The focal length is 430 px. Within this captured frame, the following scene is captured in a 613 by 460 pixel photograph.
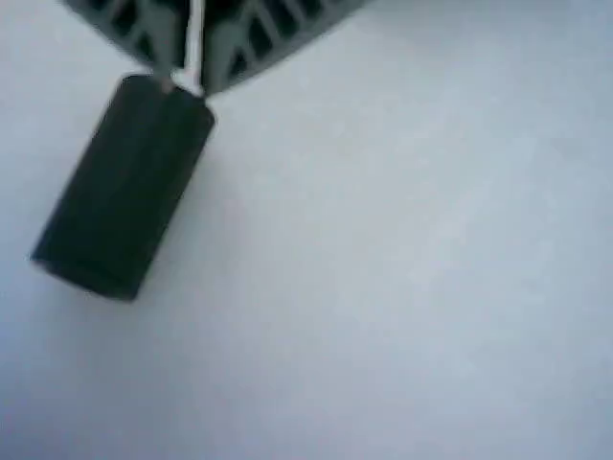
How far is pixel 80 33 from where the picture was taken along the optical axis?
0.187 m

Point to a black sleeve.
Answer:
(123, 187)
